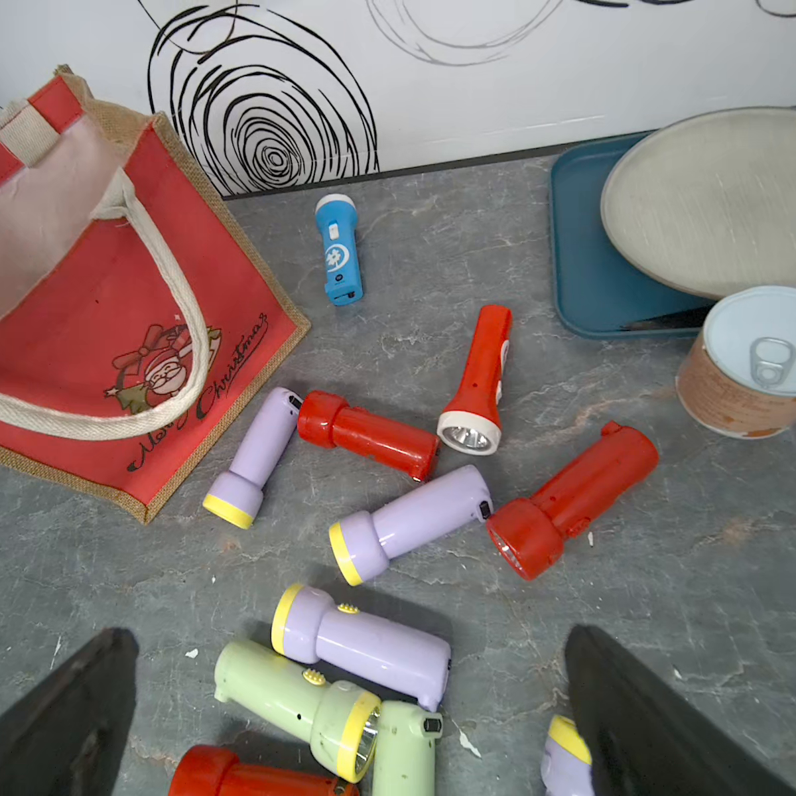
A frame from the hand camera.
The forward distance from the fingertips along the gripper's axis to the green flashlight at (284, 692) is 12.2 cm.
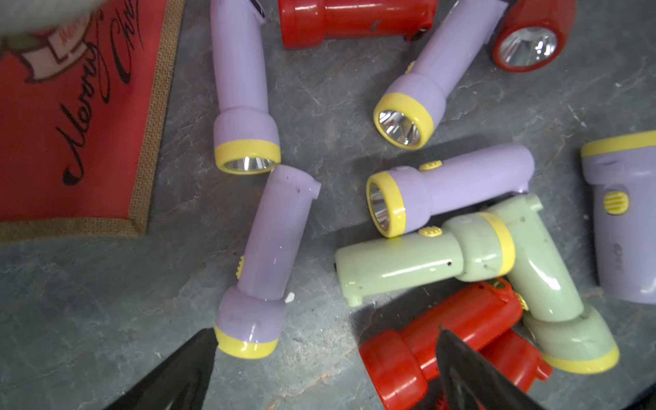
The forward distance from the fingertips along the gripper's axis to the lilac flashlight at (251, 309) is 4.3 cm.
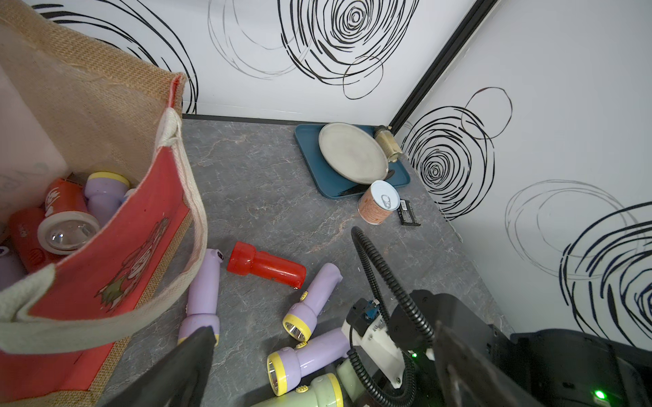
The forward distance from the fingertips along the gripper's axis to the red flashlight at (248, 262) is 20.7 cm.
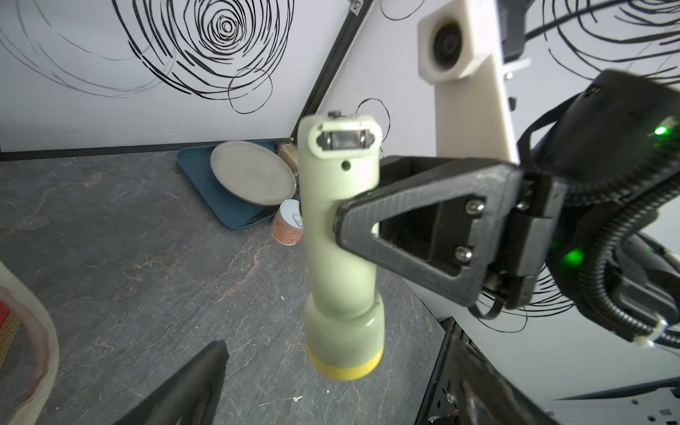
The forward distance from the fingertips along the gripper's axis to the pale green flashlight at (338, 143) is 2.9 cm.
